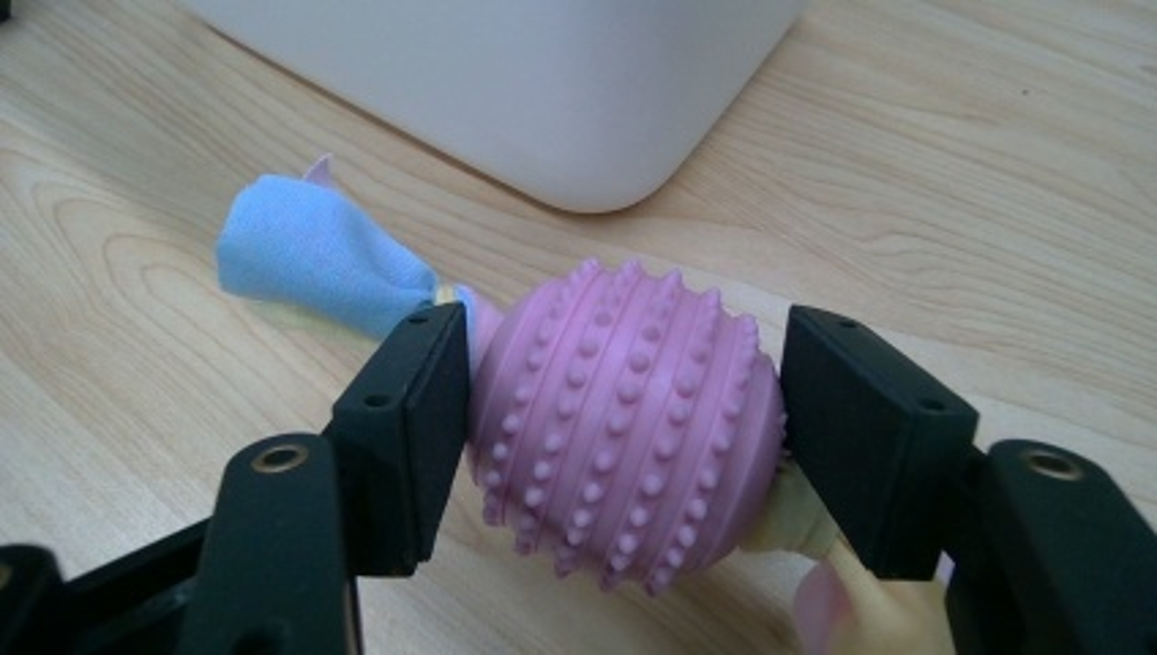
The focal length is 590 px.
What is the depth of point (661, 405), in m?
0.088
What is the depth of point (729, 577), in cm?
15.4
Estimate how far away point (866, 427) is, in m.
0.078
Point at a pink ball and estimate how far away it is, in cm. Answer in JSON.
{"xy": [628, 402], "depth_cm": 8.8}
